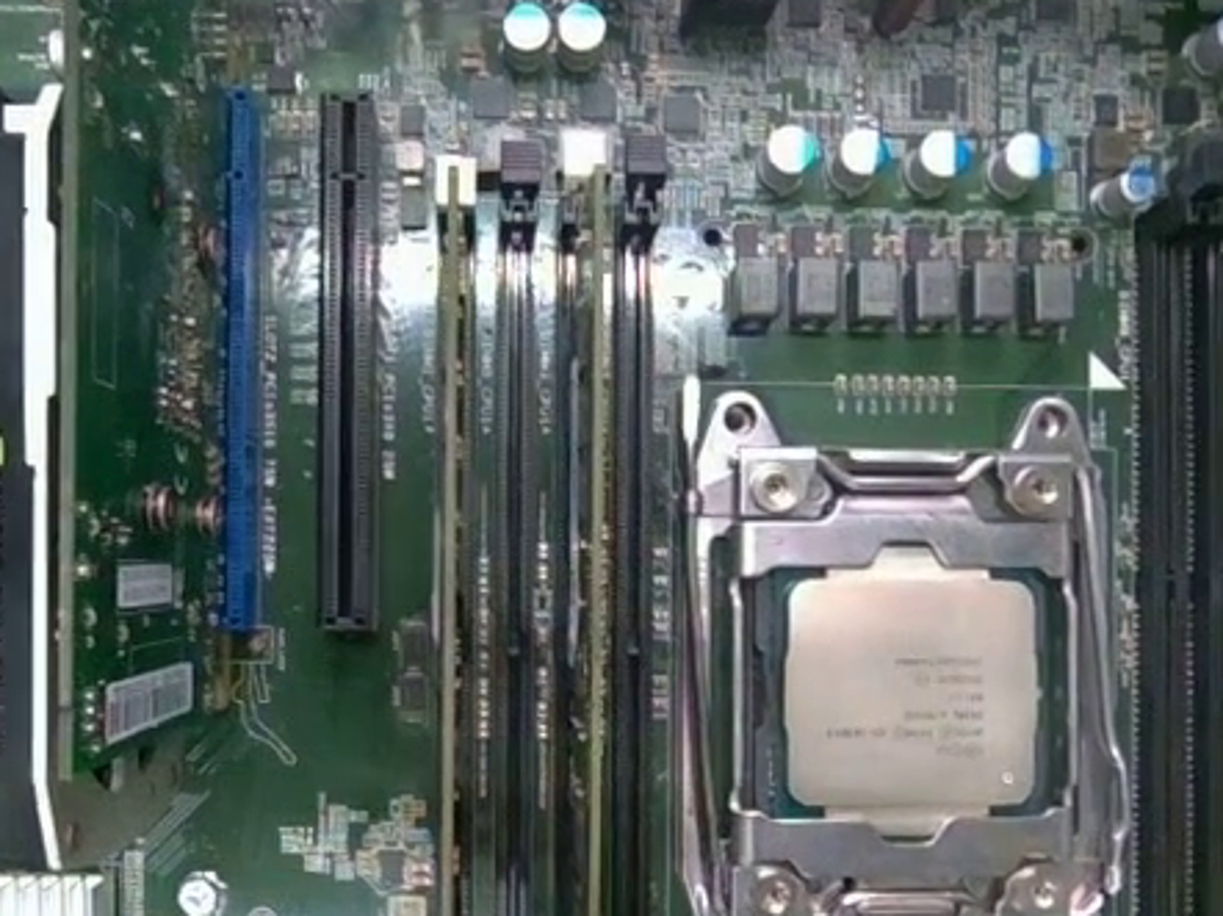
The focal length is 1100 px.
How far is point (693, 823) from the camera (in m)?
0.189
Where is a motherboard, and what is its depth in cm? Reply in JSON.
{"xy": [385, 449], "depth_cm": 19.0}
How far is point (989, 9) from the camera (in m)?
0.195
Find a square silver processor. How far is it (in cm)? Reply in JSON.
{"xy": [908, 665], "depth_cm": 18.6}
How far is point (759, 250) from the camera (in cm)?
19.2
